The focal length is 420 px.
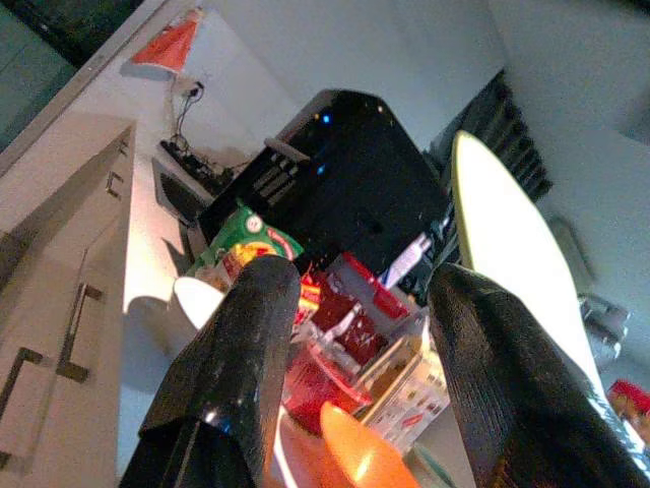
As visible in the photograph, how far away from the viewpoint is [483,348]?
7.0 cm

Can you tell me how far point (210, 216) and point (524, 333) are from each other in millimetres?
924

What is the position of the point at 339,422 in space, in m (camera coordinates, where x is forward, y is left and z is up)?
(0.513, -0.017, -0.223)

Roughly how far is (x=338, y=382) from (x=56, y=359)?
35.7cm

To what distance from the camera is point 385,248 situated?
904 mm

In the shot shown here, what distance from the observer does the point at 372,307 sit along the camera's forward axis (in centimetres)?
73.8

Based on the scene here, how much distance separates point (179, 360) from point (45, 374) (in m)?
0.55

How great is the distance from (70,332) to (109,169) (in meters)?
0.88

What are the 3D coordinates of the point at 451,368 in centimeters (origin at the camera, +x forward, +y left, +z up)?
(8.6, -2.6, -2.6)

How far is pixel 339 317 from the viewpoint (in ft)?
2.12

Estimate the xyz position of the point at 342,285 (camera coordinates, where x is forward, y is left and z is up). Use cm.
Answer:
(72.7, -2.9, -7.2)

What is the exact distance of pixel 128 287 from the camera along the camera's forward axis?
49.5 centimetres

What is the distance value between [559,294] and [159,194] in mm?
917

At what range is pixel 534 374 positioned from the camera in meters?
0.06

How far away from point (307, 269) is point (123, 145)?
3.024ft

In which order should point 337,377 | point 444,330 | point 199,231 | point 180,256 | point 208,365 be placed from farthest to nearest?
point 199,231 > point 180,256 > point 337,377 > point 444,330 > point 208,365

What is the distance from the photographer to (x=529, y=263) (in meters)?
0.28

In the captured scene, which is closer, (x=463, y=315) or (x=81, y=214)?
(x=463, y=315)

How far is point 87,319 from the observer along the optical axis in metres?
0.51

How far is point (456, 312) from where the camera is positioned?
8.3cm

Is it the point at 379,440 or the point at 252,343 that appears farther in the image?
the point at 379,440

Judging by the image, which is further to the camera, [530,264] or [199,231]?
[199,231]

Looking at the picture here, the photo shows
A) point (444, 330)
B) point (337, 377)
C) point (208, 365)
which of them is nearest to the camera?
point (208, 365)
